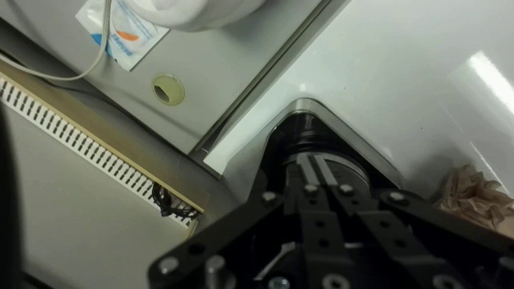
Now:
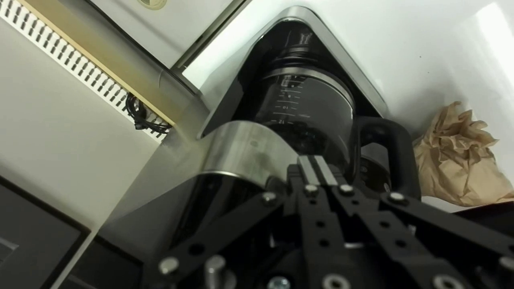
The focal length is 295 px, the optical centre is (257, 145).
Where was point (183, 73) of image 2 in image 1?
[204, 160]
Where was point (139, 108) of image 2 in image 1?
[164, 195]
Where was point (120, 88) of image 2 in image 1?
[146, 178]
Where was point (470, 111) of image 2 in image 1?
[480, 173]
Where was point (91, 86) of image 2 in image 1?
[120, 180]
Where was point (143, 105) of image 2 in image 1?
[168, 192]
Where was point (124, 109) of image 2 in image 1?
[150, 197]
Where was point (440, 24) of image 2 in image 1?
[434, 99]
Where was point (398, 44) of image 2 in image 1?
[398, 118]
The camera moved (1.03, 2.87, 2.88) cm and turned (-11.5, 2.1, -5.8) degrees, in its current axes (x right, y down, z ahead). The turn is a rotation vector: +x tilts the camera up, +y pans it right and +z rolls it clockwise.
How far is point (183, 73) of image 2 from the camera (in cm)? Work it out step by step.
In image 1: (204, 160)
Lens distortion: small
With the camera's turn undone = (204, 160) rotated by (11.5, -2.1, 5.8) degrees = (194, 94)
Shift in y = 94 − 73 = 21 px
Pixels from centre = 94 − 145 = -51 px
Depth = (focal length × move down − pixels from centre × move ahead) ÷ shift = (295 × 2.87 − (-51) × 2.88) ÷ 21 = (846.65 − (-146.88)) ÷ 21 = 993.53 ÷ 21 = 47.3 cm
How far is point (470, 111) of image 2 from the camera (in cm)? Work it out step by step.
In image 1: (480, 173)
Lens distortion: small
With the camera's turn undone = (480, 173) rotated by (11.5, -2.1, 5.8) degrees = (461, 135)
Shift in y = 135 − 111 = 24 px
Pixels from centre = 135 − 145 = -10 px
Depth = (focal length × move down − pixels from centre × move ahead) ÷ shift = (295 × 2.87 − (-10) × 2.88) ÷ 24 = (846.65 − (-28.8)) ÷ 24 = 875.45 ÷ 24 = 36.5 cm
